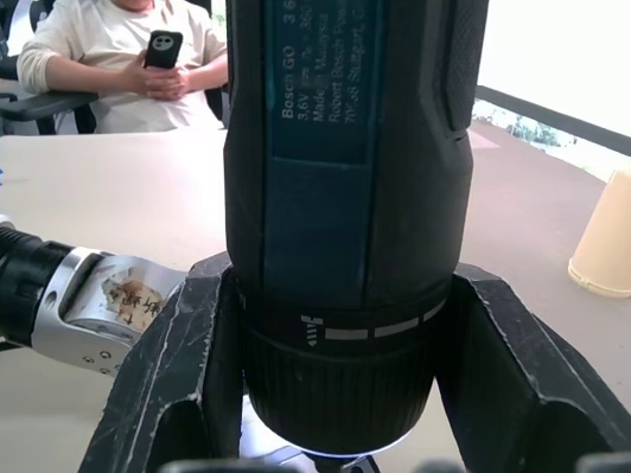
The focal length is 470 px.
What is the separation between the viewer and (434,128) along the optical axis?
0.061 metres

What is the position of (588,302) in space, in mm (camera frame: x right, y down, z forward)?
(246, 59, 426)

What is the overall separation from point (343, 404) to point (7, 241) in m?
0.218

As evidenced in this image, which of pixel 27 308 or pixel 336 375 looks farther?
pixel 27 308

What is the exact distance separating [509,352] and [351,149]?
34mm

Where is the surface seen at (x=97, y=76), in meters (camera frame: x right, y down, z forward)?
(-0.553, -0.407, 1.156)

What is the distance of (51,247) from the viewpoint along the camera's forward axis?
9.33 inches

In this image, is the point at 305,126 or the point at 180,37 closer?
the point at 305,126

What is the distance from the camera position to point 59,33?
48.49 inches

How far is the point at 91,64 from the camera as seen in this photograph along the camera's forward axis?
1.226 meters

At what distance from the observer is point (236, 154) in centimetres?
6.5

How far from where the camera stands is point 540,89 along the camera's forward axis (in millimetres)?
884

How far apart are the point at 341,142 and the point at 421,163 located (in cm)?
1.1

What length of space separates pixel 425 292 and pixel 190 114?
1.340 m

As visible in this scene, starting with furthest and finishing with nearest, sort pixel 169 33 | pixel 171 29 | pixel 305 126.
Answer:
pixel 171 29, pixel 169 33, pixel 305 126

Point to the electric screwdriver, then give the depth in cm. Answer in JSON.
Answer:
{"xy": [343, 171], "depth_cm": 6.1}

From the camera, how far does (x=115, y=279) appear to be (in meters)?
0.235

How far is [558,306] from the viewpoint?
0.416m

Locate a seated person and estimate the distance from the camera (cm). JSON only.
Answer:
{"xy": [136, 51], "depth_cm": 125.9}
